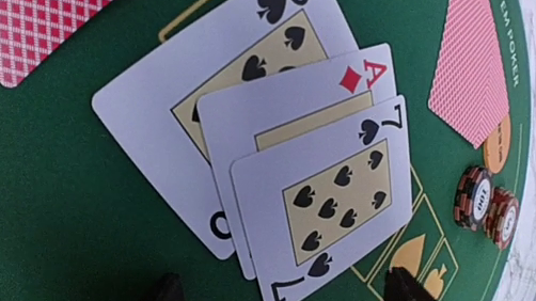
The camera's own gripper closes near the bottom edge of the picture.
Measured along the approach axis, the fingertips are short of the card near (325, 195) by four centimetres.
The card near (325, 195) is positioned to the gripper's right.
